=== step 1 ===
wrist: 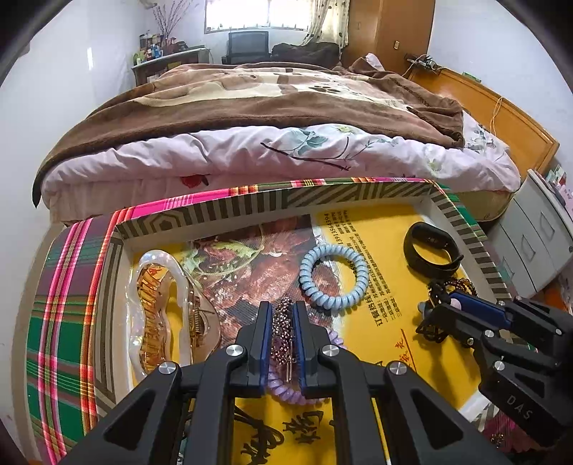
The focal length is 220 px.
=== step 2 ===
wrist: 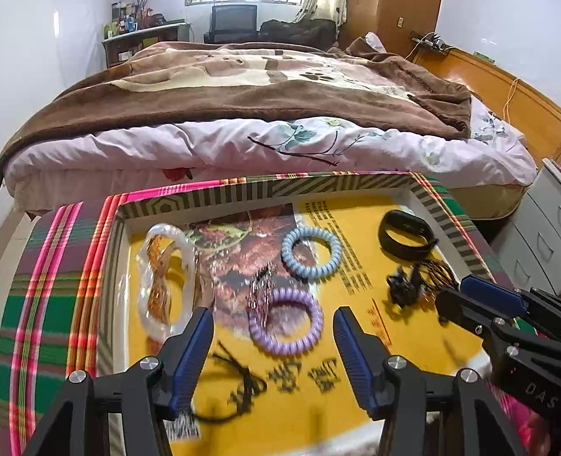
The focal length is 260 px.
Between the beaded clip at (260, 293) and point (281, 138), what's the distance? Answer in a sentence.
That's roughly 39 cm.
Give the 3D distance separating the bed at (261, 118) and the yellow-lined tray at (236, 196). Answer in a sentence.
My estimate is 38 cm.
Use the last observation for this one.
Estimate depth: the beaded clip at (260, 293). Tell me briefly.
About 19 cm.
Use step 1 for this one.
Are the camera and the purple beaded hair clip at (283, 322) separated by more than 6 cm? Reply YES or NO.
YES
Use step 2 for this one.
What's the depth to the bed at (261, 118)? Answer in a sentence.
Its depth is about 55 cm.
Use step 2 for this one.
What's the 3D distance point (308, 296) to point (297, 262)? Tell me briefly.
~3 cm
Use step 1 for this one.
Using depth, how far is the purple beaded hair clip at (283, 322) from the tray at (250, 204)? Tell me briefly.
About 10 cm.
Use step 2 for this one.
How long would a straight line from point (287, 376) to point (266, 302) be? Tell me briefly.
Roughly 6 cm.
